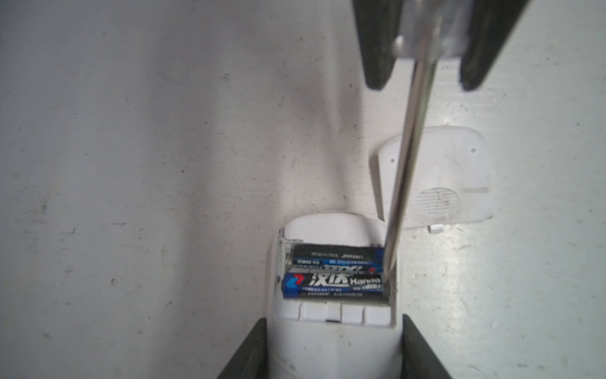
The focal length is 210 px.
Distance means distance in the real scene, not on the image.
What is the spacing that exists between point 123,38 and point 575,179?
25.9cm

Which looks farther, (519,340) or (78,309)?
(78,309)

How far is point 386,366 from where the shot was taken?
0.258 ft

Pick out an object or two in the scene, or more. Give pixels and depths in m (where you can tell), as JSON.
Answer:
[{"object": "white remote control", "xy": [331, 347], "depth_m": 0.080}, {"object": "metal shaft", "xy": [406, 164]}, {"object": "loose white battery cover", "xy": [436, 180], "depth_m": 0.103}]

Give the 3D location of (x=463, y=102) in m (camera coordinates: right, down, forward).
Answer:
(0.069, -0.050, 0.107)

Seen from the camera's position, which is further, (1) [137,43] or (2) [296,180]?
(1) [137,43]

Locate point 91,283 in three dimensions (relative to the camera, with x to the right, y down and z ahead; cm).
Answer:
(-13.0, 3.9, 11.7)

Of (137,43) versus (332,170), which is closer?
(332,170)

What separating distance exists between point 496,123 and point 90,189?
8.77 inches

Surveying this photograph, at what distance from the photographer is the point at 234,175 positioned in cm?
11.5

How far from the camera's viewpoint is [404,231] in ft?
0.339

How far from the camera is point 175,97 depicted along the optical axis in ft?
0.409

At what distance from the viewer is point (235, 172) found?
0.378ft

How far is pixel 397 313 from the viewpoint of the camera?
0.082 m

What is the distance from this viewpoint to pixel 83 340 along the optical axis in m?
0.114

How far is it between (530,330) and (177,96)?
0.692ft

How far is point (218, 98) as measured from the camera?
0.399ft

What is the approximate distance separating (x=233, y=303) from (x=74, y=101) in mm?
155
